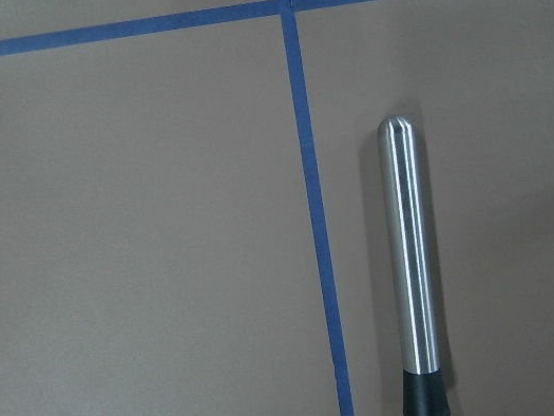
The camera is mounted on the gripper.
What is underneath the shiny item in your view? The shiny item is on a flat grey surface marked with blue lines.
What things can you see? A silver metal rod with a black end, and blue lines
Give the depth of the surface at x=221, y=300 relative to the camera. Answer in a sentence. Its depth is about 345 mm.
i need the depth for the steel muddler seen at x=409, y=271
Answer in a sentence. That's 328 mm.
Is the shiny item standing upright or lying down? Lying down
